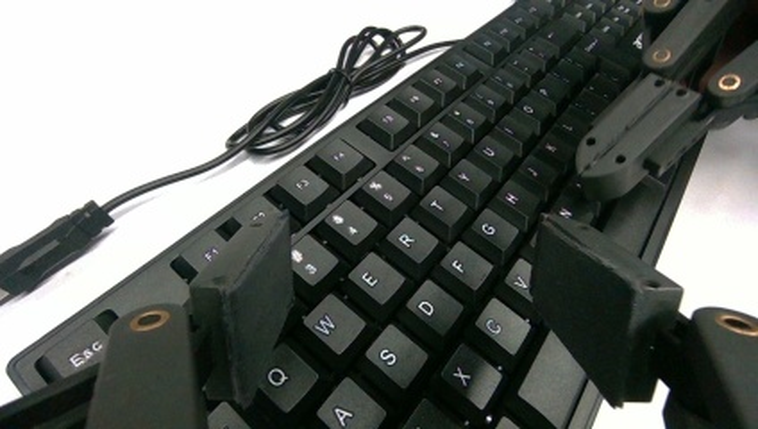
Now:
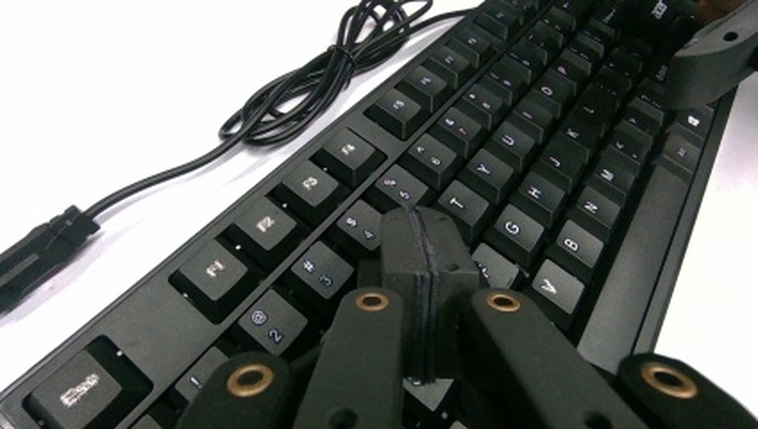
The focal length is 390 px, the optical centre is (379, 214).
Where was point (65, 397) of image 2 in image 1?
[73, 359]
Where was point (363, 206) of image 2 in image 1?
[350, 206]
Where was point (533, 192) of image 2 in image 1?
[510, 198]
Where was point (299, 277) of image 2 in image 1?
[288, 266]
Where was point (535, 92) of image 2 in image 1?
[517, 110]
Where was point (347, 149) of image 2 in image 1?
[338, 156]
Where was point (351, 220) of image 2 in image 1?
[338, 218]
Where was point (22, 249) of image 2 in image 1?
[44, 236]
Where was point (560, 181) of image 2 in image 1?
[536, 189]
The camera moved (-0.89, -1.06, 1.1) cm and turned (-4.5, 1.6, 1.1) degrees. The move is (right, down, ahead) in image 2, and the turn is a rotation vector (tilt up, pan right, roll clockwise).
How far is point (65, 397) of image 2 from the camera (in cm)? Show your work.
Match in image 1: (73, 359)
Lens distortion: small
Without the rotation = (73, 359) rotated by (4.5, -1.6, -1.1) degrees = (66, 334)
Disparity in y = 334 − 397 = -63 px
Pixels from centre = 334 − 214 = 120 px
Depth = (focal length × move down − pixels from centre × move ahead) ÷ disparity = (390 × (-1.06) − 120 × 1.1) ÷ (-63) = (-413.4 − 132) ÷ (-63) = -545.4 ÷ (-63) = 8.7 cm
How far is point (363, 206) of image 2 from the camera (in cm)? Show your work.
Match in image 1: (350, 206)
Lens distortion: small
Without the rotation = (350, 206) rotated by (4.5, -1.6, -1.1) degrees = (338, 176)
Disparity in y = 176 − 206 = -30 px
Pixels from centre = 176 − 214 = -38 px
Depth = (focal length × move down − pixels from centre × move ahead) ÷ disparity = (390 × (-1.06) − (-38) × 1.1) ÷ (-30) = (-413.4 − (-41.8)) ÷ (-30) = -371.6 ÷ (-30) = 12.4 cm
